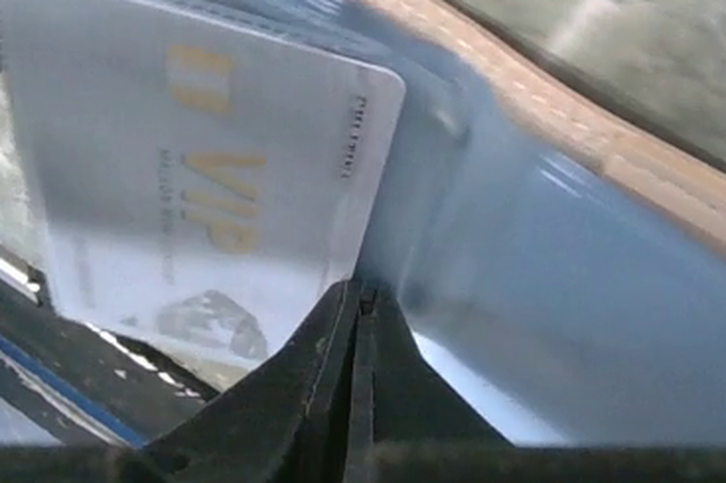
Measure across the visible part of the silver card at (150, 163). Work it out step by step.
Physical size ~ 5.7 cm
Edge pixels: (15, 123), (365, 228)
Apparent size = sqrt((365 - 15)**2 + (228 - 123)**2) = 365 px
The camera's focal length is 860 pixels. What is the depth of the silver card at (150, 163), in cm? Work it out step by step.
Depth = focal length * physical size / apparent size = 860 * 5.7 / 365 = 13.4 cm
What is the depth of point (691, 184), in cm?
9.9
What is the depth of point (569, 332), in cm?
12.4
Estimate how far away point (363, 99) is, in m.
0.11
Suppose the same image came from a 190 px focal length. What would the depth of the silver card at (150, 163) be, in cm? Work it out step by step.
Depth = focal length * physical size / apparent size = 190 * 5.7 / 365 = 3.0 cm
